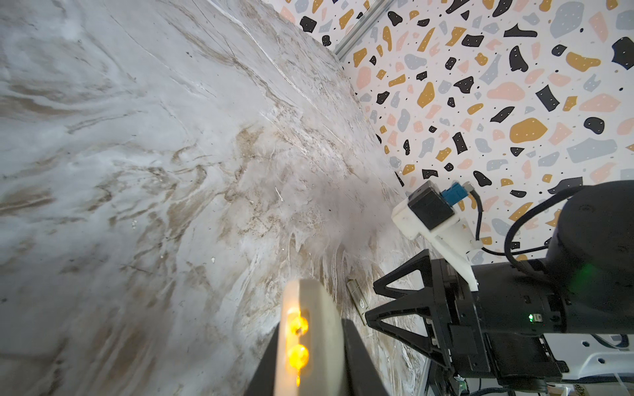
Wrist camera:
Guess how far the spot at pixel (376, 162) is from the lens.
57.0 centimeters
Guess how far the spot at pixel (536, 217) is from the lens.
55.7 centimeters
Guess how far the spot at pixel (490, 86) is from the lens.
56.4 centimeters
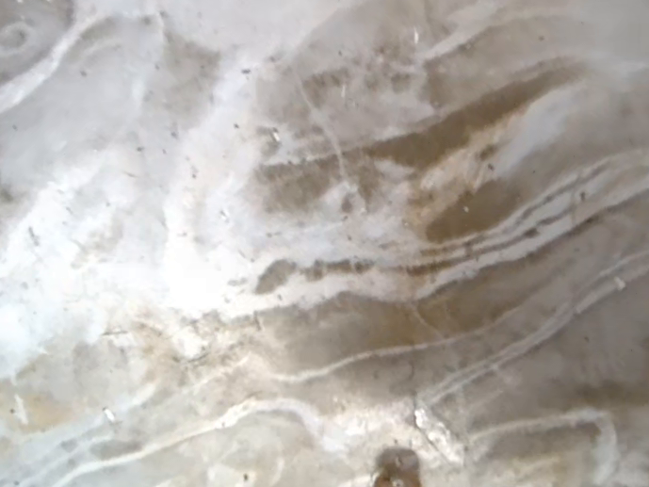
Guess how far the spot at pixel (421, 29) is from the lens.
12.1 centimeters
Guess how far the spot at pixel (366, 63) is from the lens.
12.4 centimeters
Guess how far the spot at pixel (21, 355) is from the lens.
14.6 centimeters
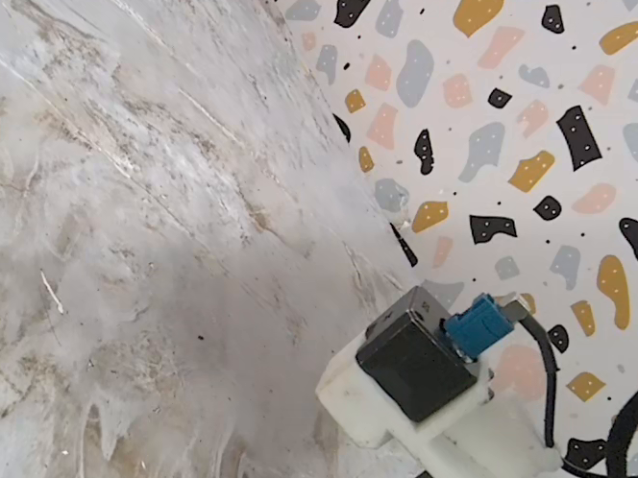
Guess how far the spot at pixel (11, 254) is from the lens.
24.0 centimeters
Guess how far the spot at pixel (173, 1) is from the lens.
50.1 centimeters
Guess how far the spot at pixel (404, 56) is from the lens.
76.1 centimeters
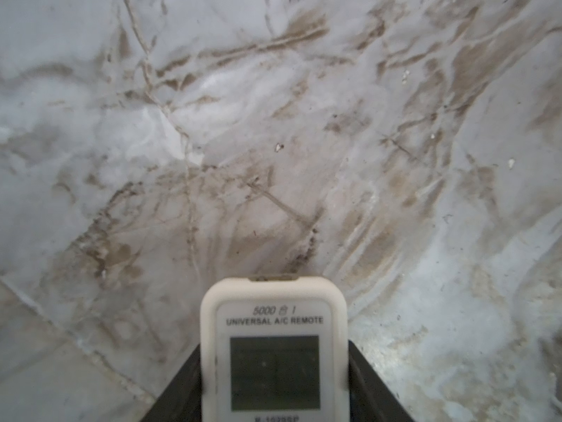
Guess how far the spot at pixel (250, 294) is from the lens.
7.4 centimeters
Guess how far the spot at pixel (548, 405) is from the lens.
10.2 centimeters
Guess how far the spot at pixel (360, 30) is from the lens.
11.2 centimeters
